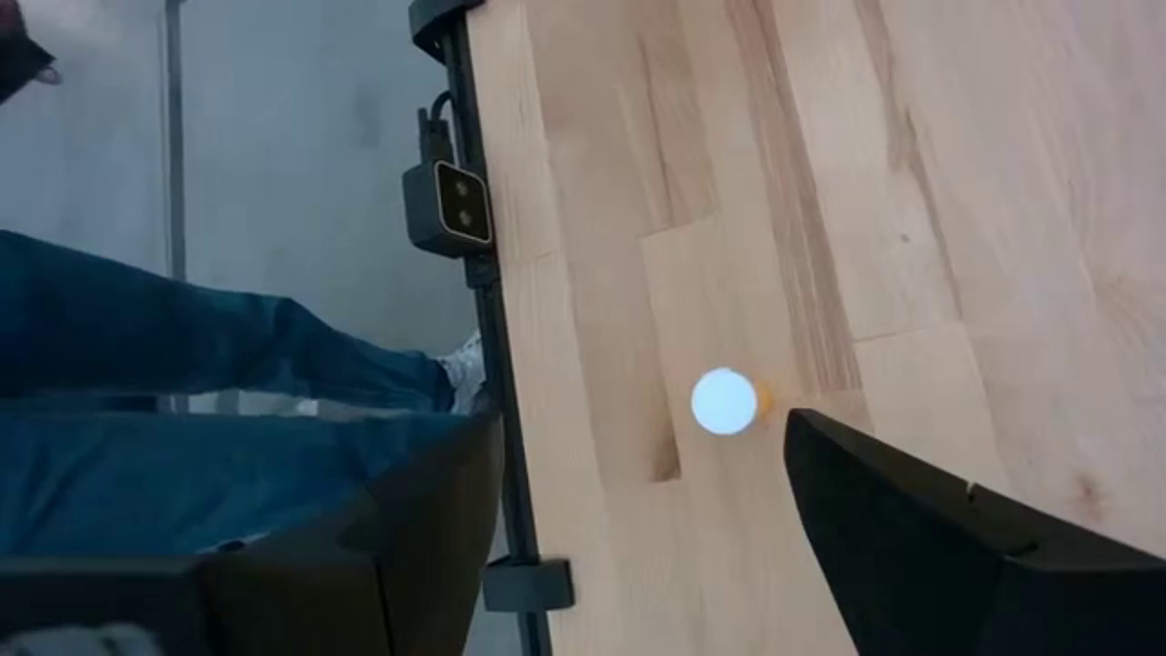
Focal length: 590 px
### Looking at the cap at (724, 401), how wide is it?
3 cm

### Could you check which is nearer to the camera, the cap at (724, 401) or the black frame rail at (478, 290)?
the cap

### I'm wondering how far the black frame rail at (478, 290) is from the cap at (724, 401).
19 cm

